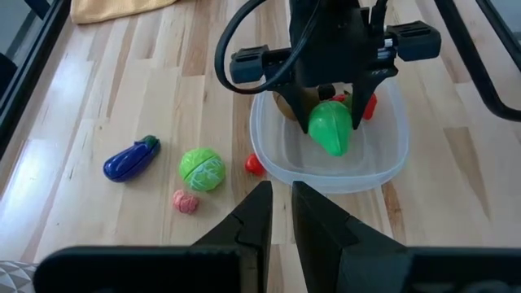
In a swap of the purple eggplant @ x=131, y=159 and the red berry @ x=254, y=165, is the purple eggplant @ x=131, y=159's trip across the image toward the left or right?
right
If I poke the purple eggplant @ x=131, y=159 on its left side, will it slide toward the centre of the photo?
yes
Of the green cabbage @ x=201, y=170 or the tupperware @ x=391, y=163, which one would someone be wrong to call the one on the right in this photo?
the green cabbage
